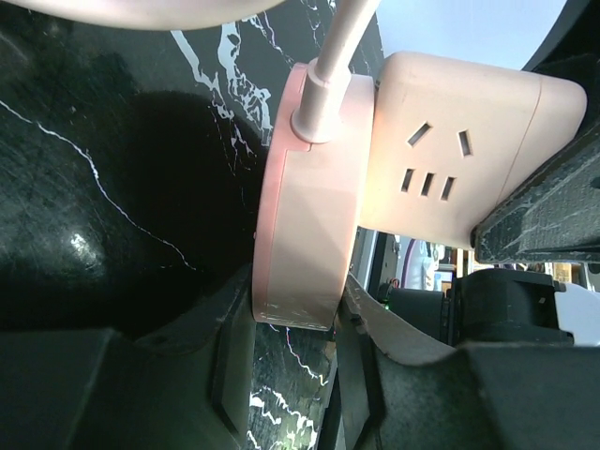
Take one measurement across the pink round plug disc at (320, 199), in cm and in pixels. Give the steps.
True span: about 2.8 cm
Endpoints: (262, 189), (360, 206)
Span in the image = sqrt((360 - 262)^2 + (206 - 189)^2) = 99 px
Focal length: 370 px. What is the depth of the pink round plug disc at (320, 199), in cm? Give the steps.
Depth = focal length * true span / span in the image = 370 * 2.8 / 99 = 10.5 cm
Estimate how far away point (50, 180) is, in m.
0.09
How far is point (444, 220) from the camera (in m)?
0.12
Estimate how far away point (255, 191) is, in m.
0.17
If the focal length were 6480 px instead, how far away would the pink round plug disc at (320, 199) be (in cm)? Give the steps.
Depth = focal length * true span / span in the image = 6480 * 2.8 / 99 = 183.3 cm
